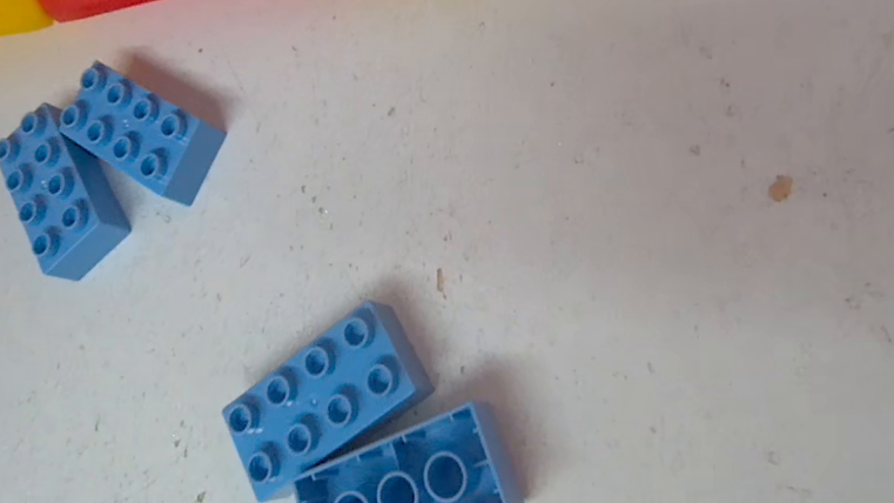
| the blue brick at (354, 379) aperture needed (inches) | 1.3 |
| the blue brick at (354, 379) z distance from camera (inches) | 10.0 |
| max dimension of the blue brick at (354, 379) (inches) | 2.6 |
